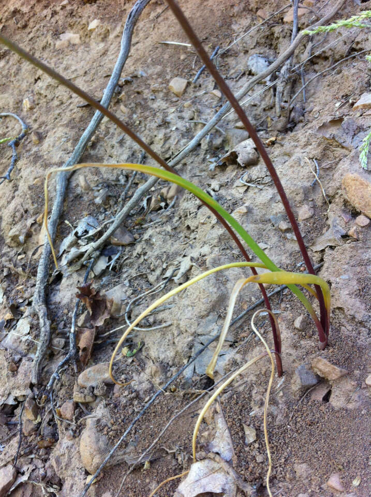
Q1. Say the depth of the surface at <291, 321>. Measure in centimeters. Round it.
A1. About 31 cm from the camera.

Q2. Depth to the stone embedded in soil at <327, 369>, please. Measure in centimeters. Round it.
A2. Its depth is about 28 cm.

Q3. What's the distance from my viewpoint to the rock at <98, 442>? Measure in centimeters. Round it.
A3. Around 30 cm.

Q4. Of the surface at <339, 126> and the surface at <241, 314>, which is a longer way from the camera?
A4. The farther one is the surface at <339, 126>.

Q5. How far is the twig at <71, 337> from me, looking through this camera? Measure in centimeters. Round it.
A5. Around 36 cm.

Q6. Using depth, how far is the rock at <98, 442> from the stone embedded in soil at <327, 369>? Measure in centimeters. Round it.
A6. About 14 cm apart.

